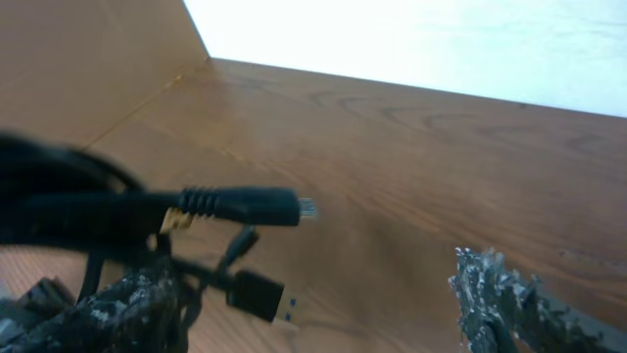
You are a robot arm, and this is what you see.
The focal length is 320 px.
Is the spot at pixel x=393, y=49 further away from the camera than the spot at pixel x=570, y=268? Write 1 for yes and 0 for no. -> 1
Of the spot at pixel x=326, y=154 and the spot at pixel x=96, y=97, which is a longer way from the camera? Answer in a sentence. -> Measured from the camera, the farther of the spot at pixel x=326, y=154 and the spot at pixel x=96, y=97 is the spot at pixel x=96, y=97.
The spot at pixel x=548, y=327 and the spot at pixel x=250, y=117: which is further from the camera? Answer in a sentence. -> Measured from the camera, the farther of the spot at pixel x=548, y=327 and the spot at pixel x=250, y=117 is the spot at pixel x=250, y=117.
please estimate depth for the spot at pixel x=262, y=87
Answer in a sentence. -> The spot at pixel x=262, y=87 appears at a camera distance of 88.9 centimeters.
